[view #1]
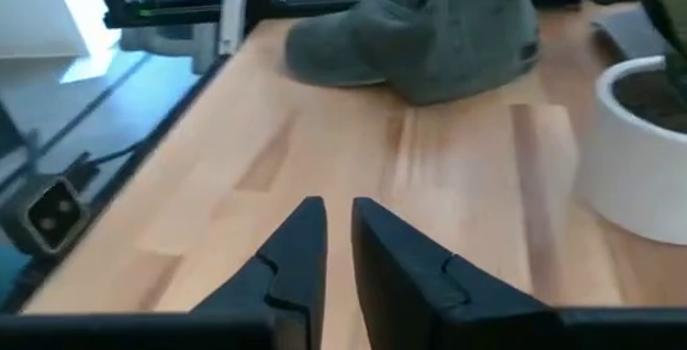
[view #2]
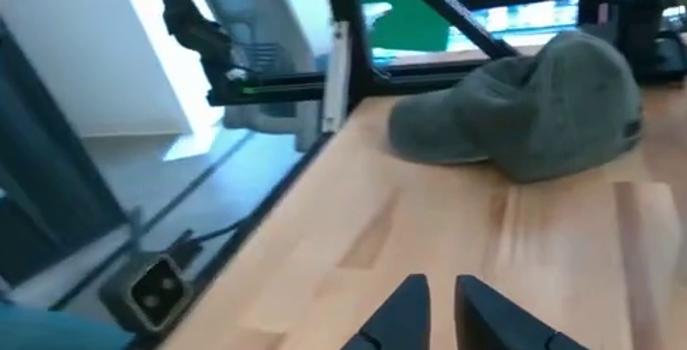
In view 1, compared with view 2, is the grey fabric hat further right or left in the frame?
Left.
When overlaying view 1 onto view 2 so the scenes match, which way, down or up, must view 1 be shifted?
Down.
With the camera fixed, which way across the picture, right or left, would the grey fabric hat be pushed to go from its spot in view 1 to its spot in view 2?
Right.
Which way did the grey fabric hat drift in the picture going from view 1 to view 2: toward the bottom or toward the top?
Toward the bottom.
